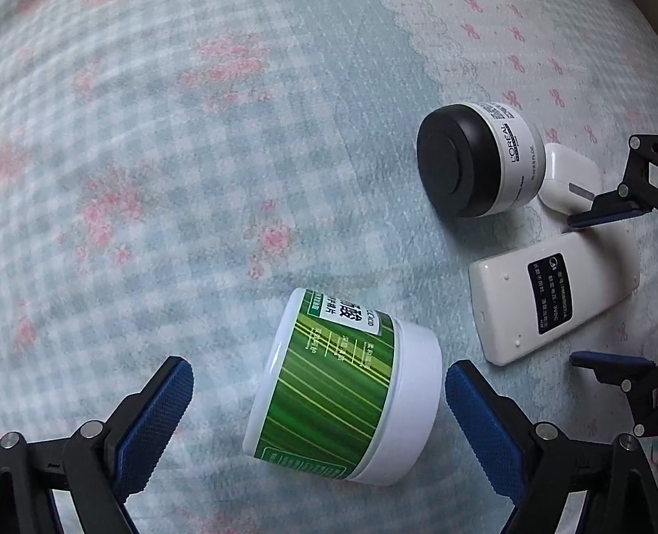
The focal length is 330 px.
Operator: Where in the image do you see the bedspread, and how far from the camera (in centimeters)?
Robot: (115, 167), 14.5 cm
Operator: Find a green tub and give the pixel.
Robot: (338, 390)
